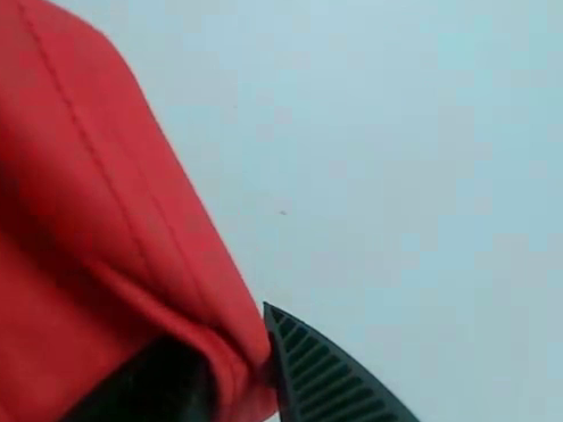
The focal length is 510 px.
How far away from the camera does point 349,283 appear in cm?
36.3

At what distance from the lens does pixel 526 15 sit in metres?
0.302

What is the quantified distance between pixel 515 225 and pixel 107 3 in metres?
0.294

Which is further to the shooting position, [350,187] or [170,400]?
[350,187]

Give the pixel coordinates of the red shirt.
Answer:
[34, 225]

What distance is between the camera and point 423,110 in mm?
320

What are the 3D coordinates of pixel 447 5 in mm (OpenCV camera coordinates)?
(96, -119, 299)

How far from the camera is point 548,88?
1.027ft

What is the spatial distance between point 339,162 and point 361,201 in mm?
31

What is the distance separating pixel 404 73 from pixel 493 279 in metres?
0.155

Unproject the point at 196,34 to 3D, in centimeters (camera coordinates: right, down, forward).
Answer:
(-5.1, -10.6, 31.1)

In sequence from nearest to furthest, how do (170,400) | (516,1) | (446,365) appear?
(170,400), (516,1), (446,365)

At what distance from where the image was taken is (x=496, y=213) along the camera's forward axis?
13.43 inches

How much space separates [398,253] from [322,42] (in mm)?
149

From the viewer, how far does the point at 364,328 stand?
0.372 meters

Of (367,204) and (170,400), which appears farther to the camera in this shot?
(367,204)

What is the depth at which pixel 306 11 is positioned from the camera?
30.3cm

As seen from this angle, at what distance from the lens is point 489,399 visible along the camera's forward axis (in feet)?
1.221
